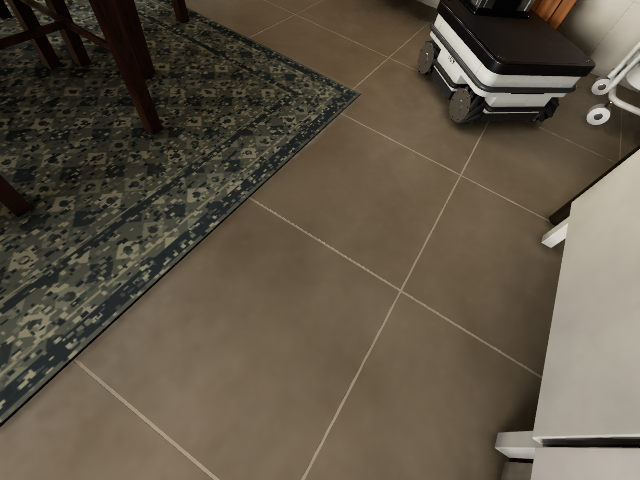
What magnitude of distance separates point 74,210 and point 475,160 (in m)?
1.150

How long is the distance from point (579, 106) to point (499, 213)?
0.890 metres

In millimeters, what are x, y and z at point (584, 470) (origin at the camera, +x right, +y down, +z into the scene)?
(316, 276, 375)

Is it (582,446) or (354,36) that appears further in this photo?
(354,36)

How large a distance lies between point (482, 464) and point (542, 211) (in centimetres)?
74.0

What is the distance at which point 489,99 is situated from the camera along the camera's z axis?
3.476 feet

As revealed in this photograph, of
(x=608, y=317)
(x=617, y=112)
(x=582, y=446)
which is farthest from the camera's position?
(x=617, y=112)

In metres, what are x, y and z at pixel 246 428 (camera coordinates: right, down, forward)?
(-0.128, 0.328, 0.545)

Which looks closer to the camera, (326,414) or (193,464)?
(193,464)

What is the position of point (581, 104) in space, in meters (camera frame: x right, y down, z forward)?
(1.145, -0.593, 1.372)

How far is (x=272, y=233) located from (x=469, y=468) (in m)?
0.611

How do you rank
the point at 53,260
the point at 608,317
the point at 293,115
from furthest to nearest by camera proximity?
1. the point at 293,115
2. the point at 53,260
3. the point at 608,317

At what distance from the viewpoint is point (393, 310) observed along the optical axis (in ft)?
2.322

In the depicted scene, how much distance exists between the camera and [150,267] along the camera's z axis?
2.209ft

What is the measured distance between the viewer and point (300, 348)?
632 millimetres

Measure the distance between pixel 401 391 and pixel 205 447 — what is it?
1.203ft

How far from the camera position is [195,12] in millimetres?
1299

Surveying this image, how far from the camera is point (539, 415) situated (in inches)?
19.37

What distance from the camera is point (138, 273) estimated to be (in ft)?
2.173

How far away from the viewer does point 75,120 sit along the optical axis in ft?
2.861

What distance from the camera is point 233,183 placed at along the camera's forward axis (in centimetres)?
83.4

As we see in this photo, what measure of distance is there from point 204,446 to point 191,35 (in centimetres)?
134.7
